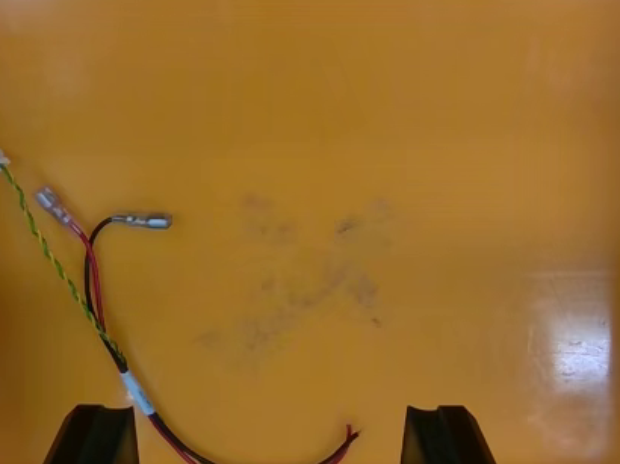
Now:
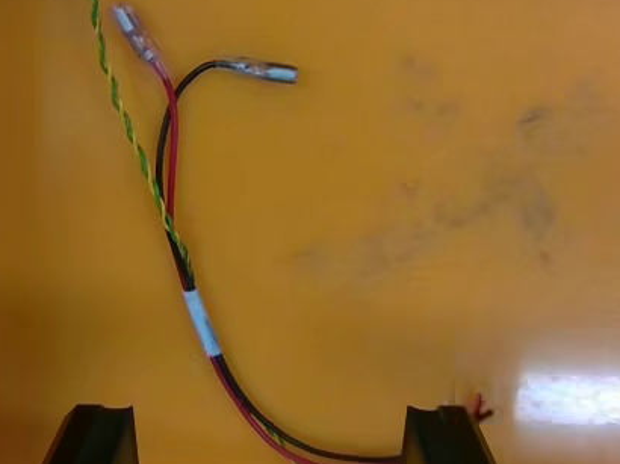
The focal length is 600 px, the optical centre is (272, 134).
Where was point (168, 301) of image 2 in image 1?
[110, 380]
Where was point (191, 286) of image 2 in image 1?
[124, 369]
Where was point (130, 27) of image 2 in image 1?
[49, 204]
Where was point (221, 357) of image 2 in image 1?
[156, 415]
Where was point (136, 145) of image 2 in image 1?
[67, 280]
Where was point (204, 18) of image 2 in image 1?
[100, 190]
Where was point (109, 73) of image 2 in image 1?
[40, 236]
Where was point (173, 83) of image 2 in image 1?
[86, 235]
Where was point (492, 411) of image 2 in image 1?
[358, 433]
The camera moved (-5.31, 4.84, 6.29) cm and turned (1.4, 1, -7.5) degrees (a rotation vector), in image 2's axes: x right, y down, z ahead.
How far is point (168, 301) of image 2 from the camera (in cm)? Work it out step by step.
In image 1: (110, 380)
Lens distortion: small
With the camera's turn undone = (110, 380) rotated by (-1.4, -1, 7.5) degrees = (65, 374)
Parallax in x = 65 - 168 = -103 px
Pixels from centre = 65 - 272 = -207 px
Depth = (focal length * move right - pixels from centre * move ahead) / parallax = (600 * (-5.31) - (-207) * 6.29) / (-103) = (-3186 - (-1302.03)) / (-103) = -1883.97 / (-103) = 18.3 cm
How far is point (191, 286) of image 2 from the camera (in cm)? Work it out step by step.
In image 1: (124, 369)
Lens distortion: small
With the camera's turn undone = (124, 369) rotated by (-1.4, -1, 7.5) degrees = (81, 365)
Parallax in x = 81 - 191 = -110 px
Pixels from centre = 81 - 272 = -191 px
Depth = (focal length * move right - pixels from centre * move ahead) / parallax = (600 * (-5.31) - (-191) * 6.29) / (-110) = (-3186 - (-1201.39)) / (-110) = -1984.61 / (-110) = 18.0 cm
